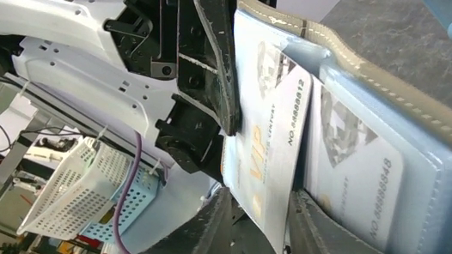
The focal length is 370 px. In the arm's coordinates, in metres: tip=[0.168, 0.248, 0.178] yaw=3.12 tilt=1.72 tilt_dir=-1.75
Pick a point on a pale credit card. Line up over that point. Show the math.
Pale credit card: pixel (275, 81)
Spot straight below the gripper: (270, 200)
Error right in the image ≈ 0.034 m
Error up in the image ≈ 0.017 m
Image right, in the arm's axes = (cos(yaw), sin(yaw)) = (cos(3.12), sin(3.12)) = (-1.000, 0.022)
Image up, in the arm's axes = (-sin(yaw), cos(yaw)) = (-0.022, -1.000)
Move = error right · image right + error up · image up = 0.034 · (-1.000, 0.022) + 0.017 · (-0.022, -1.000) = (-0.034, -0.016) m
Goal = tip + move = (0.168, 0.248) + (-0.034, -0.016) = (0.134, 0.232) m
Distance to move = √((-0.034)² + (-0.016)²) = 0.038 m
Already lined up (within 0.02 m)? 0.038 ≥ 0.02, so no
